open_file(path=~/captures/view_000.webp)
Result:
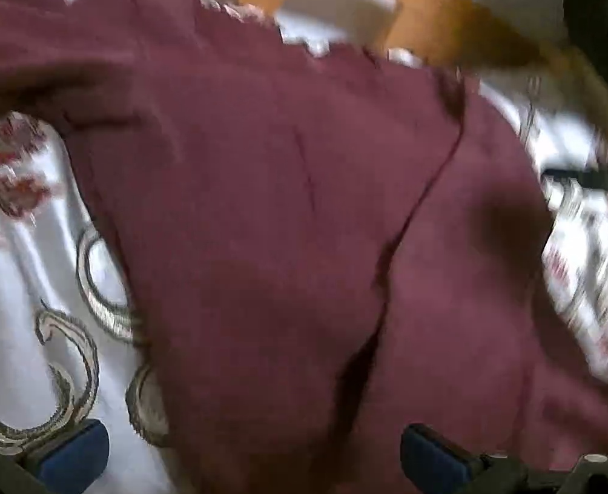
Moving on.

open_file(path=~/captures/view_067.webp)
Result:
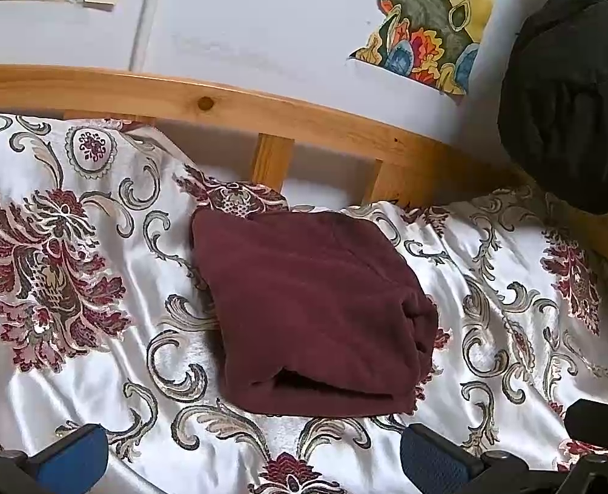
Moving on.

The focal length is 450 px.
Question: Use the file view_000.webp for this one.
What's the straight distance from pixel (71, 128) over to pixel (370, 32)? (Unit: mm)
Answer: I get 421 millimeters.

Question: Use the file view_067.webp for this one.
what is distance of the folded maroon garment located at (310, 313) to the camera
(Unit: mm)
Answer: It's about 353 millimeters away.

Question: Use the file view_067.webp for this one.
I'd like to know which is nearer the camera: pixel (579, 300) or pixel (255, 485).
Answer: Pixel (255, 485) is nearer the lens.

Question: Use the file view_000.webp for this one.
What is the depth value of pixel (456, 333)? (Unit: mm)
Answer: Its depth is about 231 millimeters.

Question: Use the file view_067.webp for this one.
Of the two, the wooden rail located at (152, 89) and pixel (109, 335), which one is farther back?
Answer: It would be the wooden rail located at (152, 89).

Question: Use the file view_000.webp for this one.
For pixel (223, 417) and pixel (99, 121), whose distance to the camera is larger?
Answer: Pixel (99, 121) is deeper.

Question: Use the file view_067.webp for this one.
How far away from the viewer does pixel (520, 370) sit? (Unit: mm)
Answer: Looks like 424 millimeters.

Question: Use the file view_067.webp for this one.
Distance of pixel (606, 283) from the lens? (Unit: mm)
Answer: Approximately 622 millimeters.

